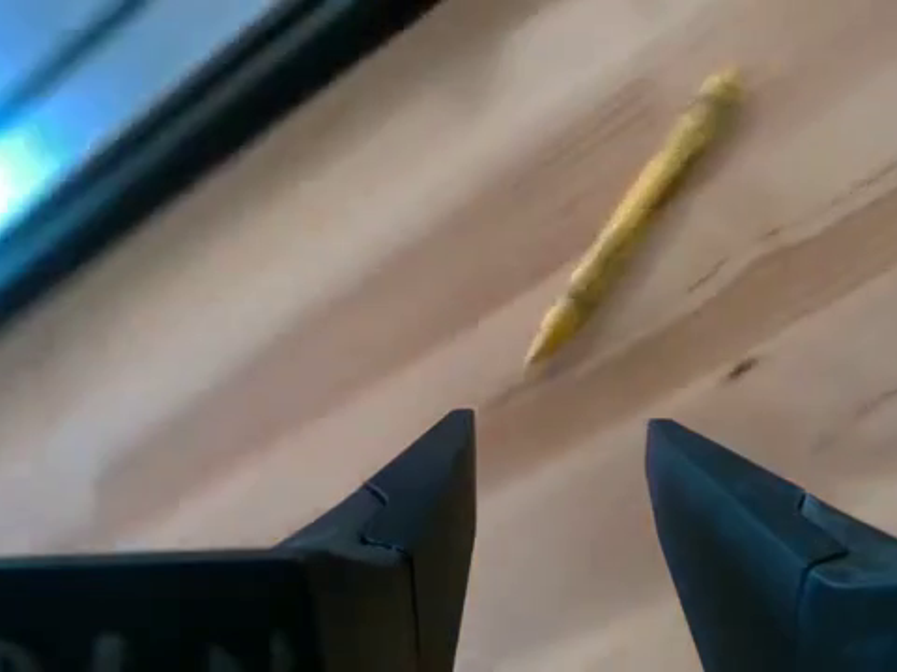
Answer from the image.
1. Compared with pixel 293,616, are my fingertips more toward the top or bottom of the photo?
Top
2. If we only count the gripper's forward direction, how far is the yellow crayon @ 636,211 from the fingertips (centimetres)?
6.9 cm
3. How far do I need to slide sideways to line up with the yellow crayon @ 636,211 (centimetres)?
Right 2.1 cm
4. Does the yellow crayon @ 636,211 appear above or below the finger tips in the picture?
Above
